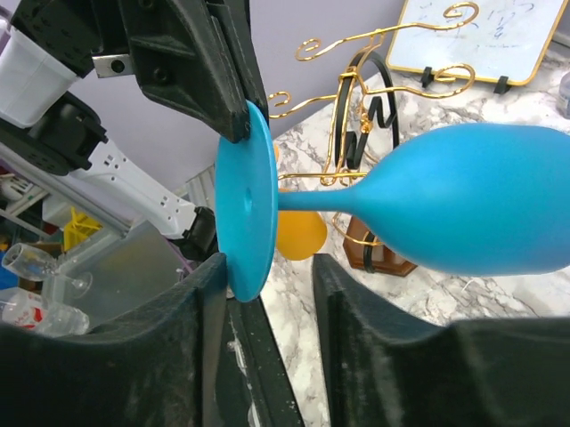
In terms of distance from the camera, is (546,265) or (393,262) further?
(393,262)

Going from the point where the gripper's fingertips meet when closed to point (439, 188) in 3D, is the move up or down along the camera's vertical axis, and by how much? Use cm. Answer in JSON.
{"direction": "up", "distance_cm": 2.9}

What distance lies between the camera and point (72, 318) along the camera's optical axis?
0.765m

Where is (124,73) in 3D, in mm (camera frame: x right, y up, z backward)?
(-79, 69, -170)

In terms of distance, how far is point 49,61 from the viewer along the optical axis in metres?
0.289

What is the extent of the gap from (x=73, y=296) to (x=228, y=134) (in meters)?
0.939

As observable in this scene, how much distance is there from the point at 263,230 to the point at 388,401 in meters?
0.064

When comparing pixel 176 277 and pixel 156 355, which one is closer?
pixel 156 355

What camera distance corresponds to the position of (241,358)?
589mm

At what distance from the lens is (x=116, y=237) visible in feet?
3.055

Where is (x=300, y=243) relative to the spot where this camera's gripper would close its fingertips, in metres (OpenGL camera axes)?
(0.027, -0.022, -0.356)

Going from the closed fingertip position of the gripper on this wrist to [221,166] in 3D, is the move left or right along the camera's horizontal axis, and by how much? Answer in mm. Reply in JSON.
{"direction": "left", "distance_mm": 23}

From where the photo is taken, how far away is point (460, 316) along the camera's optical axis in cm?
48.2

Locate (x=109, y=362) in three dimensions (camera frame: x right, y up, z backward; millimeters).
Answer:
(-23, -19, -46)

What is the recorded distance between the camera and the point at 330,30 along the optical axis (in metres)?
0.769

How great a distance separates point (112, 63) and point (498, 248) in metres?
0.193

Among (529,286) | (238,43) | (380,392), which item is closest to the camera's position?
(380,392)

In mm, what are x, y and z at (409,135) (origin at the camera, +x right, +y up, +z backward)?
(242, 157, -691)

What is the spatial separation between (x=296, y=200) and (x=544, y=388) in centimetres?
10.8

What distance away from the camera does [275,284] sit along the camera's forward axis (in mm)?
641

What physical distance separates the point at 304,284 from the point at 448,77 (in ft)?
1.602

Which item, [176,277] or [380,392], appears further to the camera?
[176,277]

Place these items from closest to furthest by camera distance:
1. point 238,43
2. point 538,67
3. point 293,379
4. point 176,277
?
point 238,43
point 293,379
point 538,67
point 176,277

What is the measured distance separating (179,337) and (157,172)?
868mm

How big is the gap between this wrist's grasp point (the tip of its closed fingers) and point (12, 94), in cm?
36.4

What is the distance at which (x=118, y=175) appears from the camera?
19.66 inches

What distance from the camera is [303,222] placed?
0.486 m
